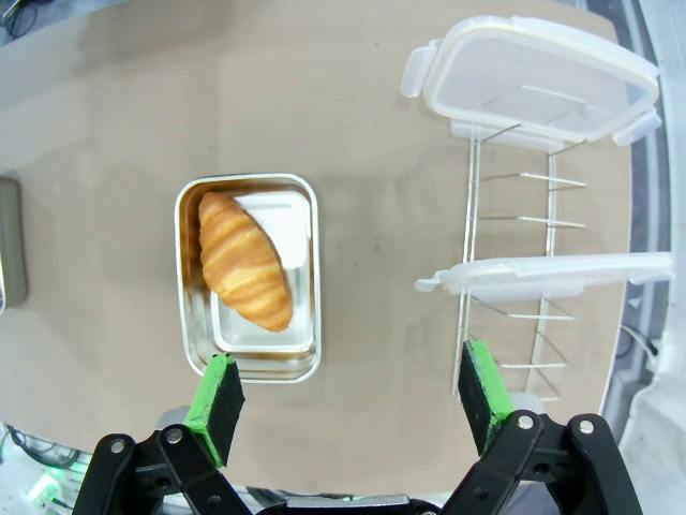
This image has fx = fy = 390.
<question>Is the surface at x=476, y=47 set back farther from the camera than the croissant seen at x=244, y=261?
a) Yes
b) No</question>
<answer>b</answer>
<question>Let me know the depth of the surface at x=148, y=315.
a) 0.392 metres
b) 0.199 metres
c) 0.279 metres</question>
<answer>a</answer>
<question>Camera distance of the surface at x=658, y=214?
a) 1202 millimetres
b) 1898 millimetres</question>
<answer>a</answer>
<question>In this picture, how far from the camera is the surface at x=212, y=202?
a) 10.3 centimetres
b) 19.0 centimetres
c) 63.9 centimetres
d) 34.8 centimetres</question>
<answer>d</answer>
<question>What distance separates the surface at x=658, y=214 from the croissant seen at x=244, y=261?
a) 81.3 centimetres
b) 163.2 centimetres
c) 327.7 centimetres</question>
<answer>b</answer>
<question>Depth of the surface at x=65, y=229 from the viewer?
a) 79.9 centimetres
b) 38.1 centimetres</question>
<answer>b</answer>
